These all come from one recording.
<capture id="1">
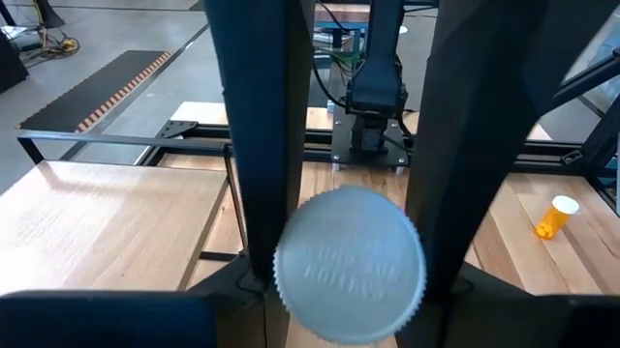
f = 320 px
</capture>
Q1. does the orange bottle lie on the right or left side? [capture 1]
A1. Right.

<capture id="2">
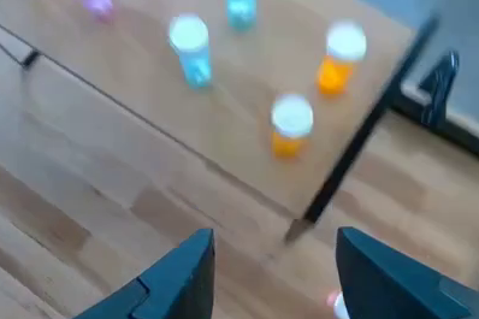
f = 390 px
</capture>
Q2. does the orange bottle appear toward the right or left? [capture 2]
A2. Right.

